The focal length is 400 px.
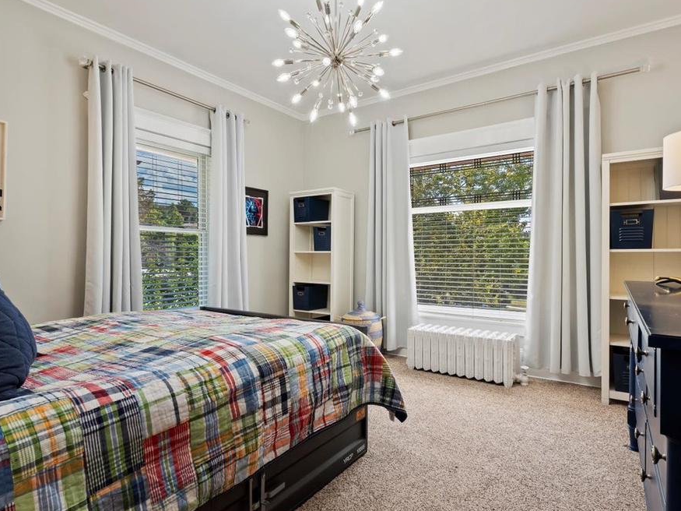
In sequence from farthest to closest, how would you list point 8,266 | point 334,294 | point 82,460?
1. point 334,294
2. point 8,266
3. point 82,460

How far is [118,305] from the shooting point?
2.89 meters

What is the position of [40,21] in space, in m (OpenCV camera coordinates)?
(-1.97, -1.54, 2.71)

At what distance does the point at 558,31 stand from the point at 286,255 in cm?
326

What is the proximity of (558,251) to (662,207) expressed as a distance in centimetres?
76

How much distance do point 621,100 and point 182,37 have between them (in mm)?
3410

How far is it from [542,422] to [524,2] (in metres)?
2.74

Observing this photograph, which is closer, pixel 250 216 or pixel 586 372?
pixel 586 372

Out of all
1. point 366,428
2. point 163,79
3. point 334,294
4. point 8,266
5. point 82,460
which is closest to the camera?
point 82,460

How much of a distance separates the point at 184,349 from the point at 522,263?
2968 millimetres

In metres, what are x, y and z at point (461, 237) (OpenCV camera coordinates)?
(1.18, -0.18, 3.78)

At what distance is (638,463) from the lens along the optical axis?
1.93 metres

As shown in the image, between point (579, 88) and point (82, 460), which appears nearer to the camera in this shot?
point (82, 460)

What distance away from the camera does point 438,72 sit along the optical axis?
360cm

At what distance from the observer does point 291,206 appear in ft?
14.4

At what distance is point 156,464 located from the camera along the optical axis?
111 centimetres

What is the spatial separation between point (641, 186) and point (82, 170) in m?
4.10

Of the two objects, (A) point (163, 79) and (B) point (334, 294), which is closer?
(A) point (163, 79)

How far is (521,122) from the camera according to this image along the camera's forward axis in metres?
3.37

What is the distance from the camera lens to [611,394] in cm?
274

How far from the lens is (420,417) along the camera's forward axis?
254 cm

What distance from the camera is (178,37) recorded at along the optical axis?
3122 mm

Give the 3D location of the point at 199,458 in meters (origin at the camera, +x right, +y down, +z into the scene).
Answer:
(-0.42, 0.61, 1.21)
